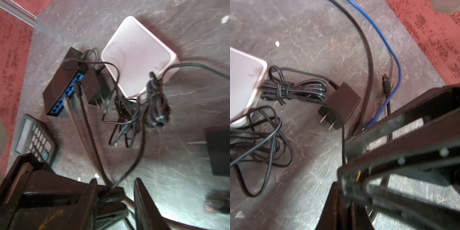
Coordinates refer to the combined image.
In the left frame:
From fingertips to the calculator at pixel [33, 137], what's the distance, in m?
0.309 m
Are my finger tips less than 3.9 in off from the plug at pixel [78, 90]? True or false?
False
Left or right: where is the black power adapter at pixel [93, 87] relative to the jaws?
Left
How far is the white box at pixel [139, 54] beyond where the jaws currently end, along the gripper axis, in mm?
116 mm
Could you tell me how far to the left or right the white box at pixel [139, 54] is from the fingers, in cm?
Right: 3.5 cm
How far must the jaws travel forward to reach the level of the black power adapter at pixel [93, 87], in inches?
5.6 in
